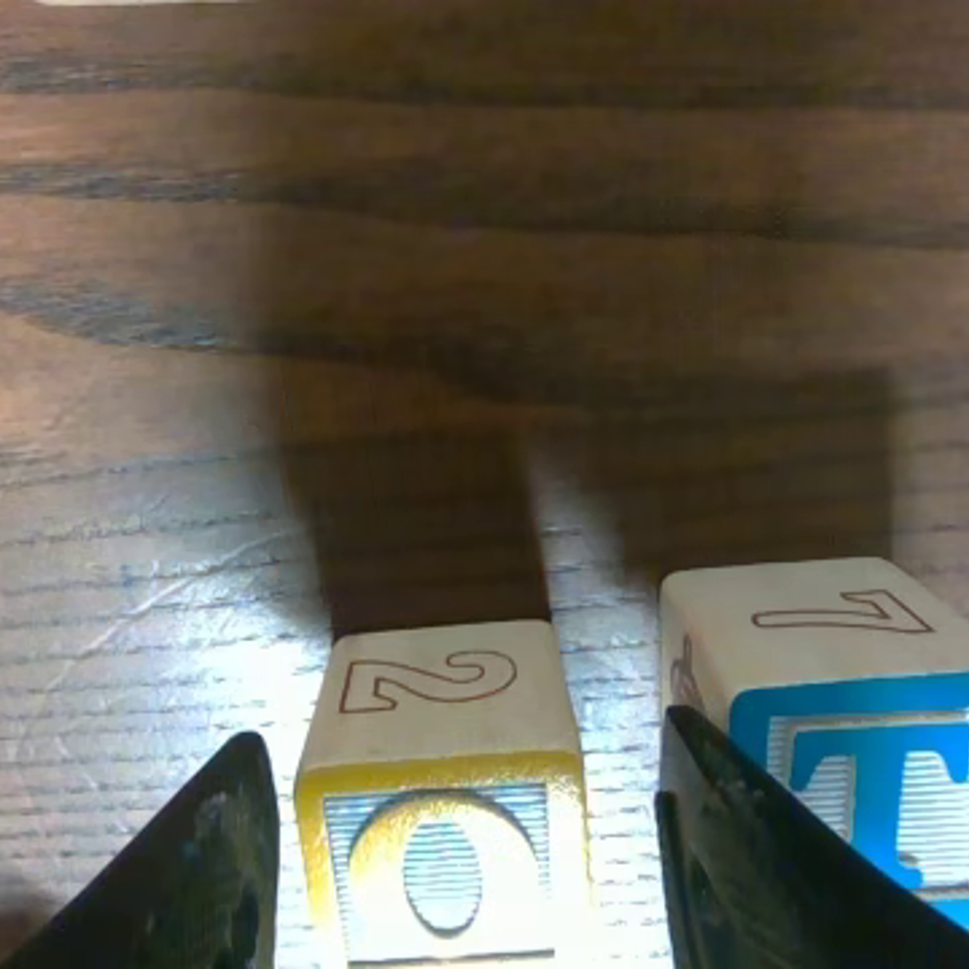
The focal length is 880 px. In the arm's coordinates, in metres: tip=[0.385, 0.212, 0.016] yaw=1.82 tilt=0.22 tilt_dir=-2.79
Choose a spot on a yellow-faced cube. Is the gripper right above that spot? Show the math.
Yellow-faced cube: pixel (442, 763)
Spot straight below the gripper: (442, 801)
Gap right in the picture: about -0.001 m
Gap up in the picture: about 0.009 m
Picture right, in the arm's axes = (cos(yaw), sin(yaw)) = (cos(1.82), sin(1.82)) = (-0.247, 0.969)
Picture up, in the arm's axes = (-sin(yaw), cos(yaw)) = (-0.969, -0.247)
Move = gap right * picture right + gap up * picture up = -0.001 * (-0.247, 0.969) + 0.009 * (-0.969, -0.247) = (-0.008, -0.003) m
Goal = tip + move = (0.385, 0.212) + (-0.008, -0.003) = (0.377, 0.209) m
Length of the move = sqrt((-0.008)^2 + (-0.003)^2) = 0.009 m
Lined up (within 0.02 m)? 0.009 < 0.02, so yes
